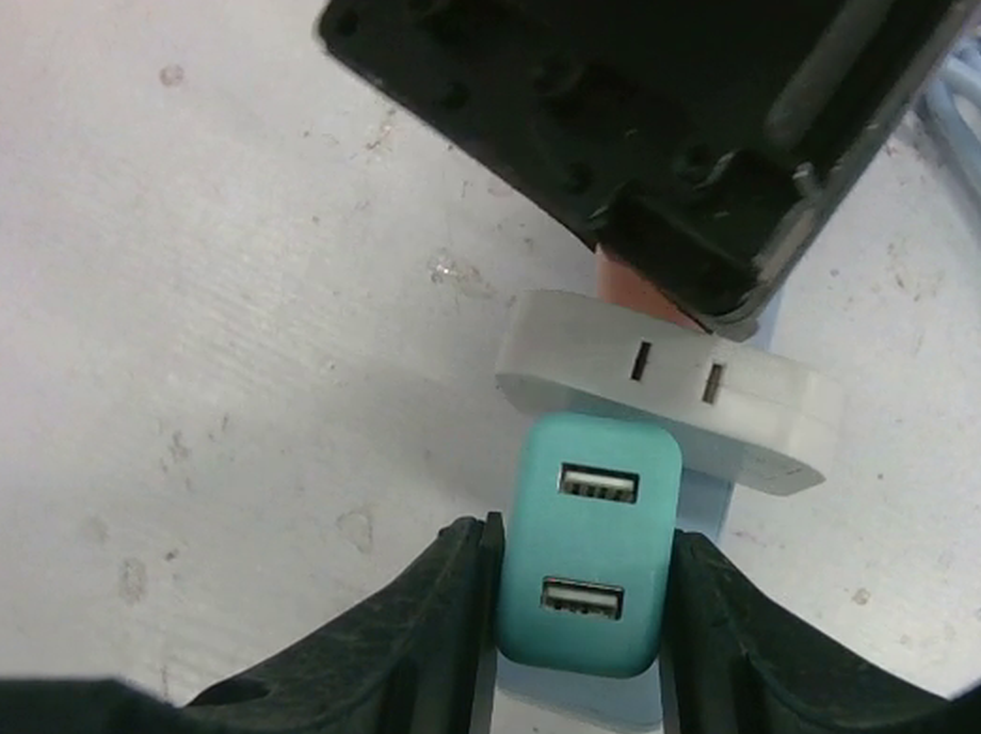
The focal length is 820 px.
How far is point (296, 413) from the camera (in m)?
0.231
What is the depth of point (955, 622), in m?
0.263
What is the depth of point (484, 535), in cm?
14.0
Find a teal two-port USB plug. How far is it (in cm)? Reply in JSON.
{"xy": [590, 558], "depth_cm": 12.7}
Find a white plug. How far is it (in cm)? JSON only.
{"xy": [658, 390], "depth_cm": 14.4}
